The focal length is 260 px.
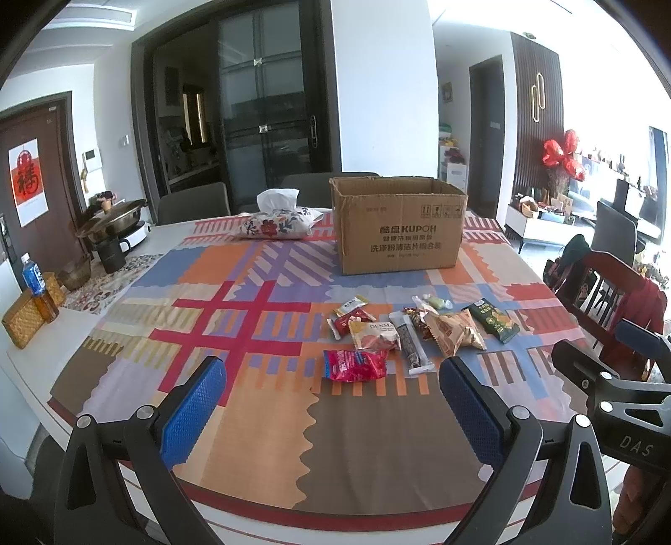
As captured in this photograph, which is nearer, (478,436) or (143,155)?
(478,436)

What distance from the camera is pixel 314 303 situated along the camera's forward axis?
40.8 centimetres

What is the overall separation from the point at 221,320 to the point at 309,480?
0.916ft

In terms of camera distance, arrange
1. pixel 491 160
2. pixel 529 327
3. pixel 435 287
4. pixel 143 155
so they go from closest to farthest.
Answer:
pixel 529 327 → pixel 435 287 → pixel 143 155 → pixel 491 160

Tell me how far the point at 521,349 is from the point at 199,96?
4.36 meters

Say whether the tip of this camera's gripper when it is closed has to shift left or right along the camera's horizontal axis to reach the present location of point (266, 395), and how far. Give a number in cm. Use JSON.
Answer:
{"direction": "left", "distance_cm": 7.4}

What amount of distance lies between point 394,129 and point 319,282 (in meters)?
1.29

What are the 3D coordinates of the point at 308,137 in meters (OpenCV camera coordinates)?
(-0.149, -0.937, 1.440)

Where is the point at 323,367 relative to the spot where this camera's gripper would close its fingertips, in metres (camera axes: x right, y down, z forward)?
(-0.011, 0.064, 0.170)

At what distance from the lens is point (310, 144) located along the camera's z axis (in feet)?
4.78

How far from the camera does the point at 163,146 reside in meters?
2.12

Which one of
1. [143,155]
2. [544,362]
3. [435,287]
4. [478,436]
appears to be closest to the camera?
[478,436]

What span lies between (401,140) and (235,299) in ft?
4.55

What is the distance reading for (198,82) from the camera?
2459 millimetres

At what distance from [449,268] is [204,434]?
0.48 meters

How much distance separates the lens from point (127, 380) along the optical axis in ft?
0.89

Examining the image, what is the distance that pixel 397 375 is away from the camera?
282 millimetres

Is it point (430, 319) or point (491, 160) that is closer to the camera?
point (430, 319)

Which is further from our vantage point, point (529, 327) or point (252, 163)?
point (252, 163)

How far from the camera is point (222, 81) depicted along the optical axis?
121.7cm

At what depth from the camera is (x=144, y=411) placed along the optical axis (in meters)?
0.06

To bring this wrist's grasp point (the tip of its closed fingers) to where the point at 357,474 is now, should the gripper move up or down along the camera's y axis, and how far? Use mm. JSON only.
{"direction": "down", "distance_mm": 139}

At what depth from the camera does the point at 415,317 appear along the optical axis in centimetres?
33.7

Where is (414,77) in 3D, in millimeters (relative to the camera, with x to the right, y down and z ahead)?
(477, -1212, 1084)

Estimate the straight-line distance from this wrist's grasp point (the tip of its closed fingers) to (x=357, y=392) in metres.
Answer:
0.16

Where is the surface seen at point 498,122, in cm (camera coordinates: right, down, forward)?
(193.3, -189.9, 209.6)

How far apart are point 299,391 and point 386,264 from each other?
0.915 feet
